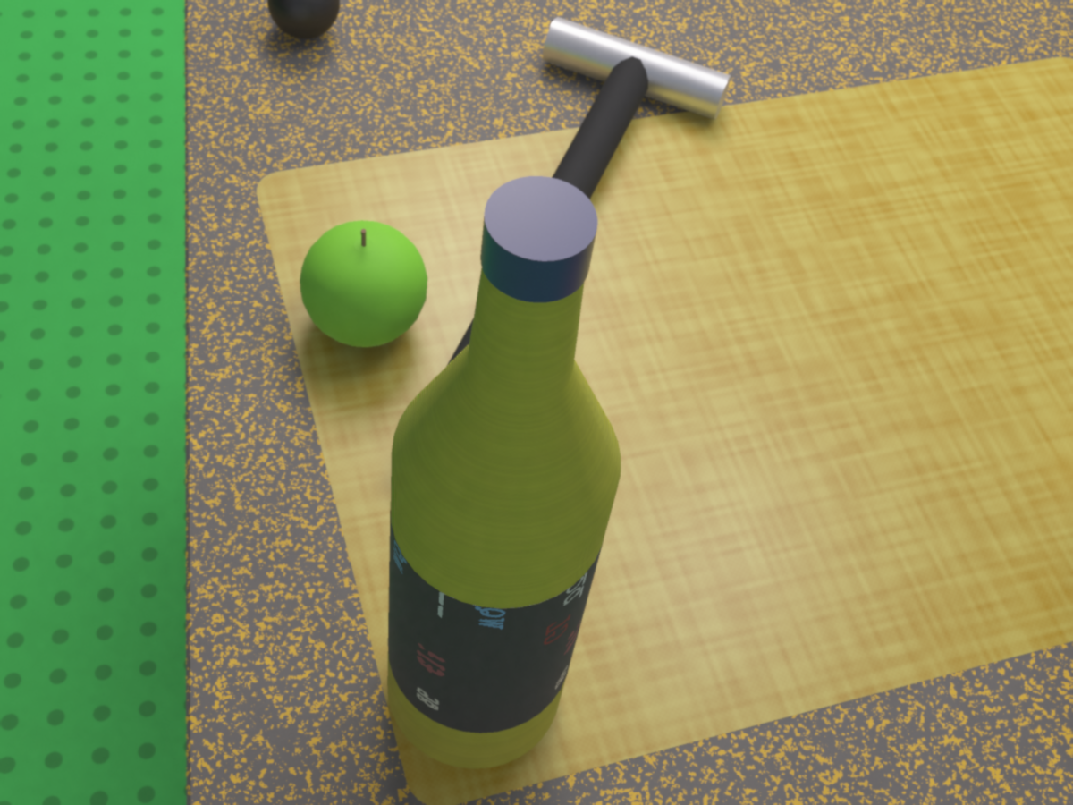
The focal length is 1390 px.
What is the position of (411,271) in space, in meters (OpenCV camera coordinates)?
(-0.061, -0.064, 0.679)

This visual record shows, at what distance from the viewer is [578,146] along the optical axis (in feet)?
2.539

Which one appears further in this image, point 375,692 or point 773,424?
point 773,424

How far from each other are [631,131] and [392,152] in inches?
5.60

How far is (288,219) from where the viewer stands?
75.5cm

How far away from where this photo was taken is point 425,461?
17.11 inches

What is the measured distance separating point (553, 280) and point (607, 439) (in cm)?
9.6

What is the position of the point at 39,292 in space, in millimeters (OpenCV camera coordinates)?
(-526, -117, 1473)

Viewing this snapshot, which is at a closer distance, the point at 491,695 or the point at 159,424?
the point at 491,695

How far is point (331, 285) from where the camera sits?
66.8 centimetres

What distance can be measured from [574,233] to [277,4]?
20.09 inches

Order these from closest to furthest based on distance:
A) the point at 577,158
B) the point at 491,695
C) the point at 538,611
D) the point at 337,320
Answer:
the point at 538,611 < the point at 491,695 < the point at 337,320 < the point at 577,158

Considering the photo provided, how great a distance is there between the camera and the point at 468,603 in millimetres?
467

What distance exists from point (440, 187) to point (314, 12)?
0.439 ft

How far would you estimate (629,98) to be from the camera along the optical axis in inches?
31.55

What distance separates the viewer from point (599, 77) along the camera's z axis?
2.728ft

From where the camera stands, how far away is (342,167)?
2.561 ft
